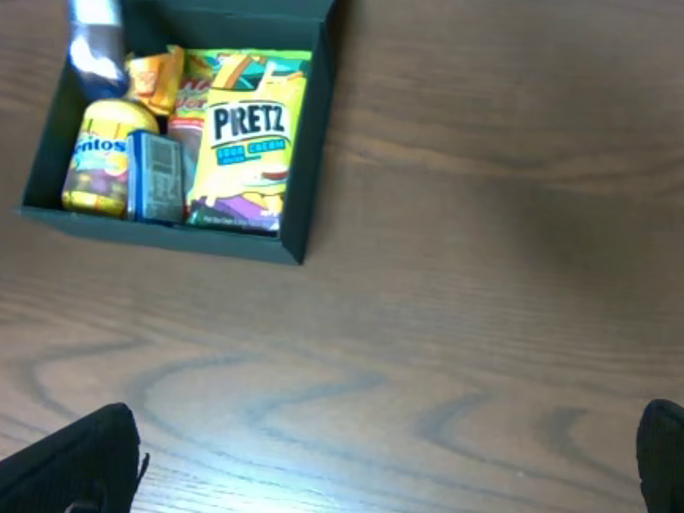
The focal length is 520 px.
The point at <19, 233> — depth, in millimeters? Close to 469 mm.
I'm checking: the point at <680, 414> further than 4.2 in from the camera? No
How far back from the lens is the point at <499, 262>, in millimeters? Its depth is about 423 mm.
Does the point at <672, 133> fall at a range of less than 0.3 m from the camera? No
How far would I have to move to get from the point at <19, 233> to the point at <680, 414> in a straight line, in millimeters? ~517 mm
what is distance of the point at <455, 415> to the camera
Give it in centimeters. It's 39.8 cm away.
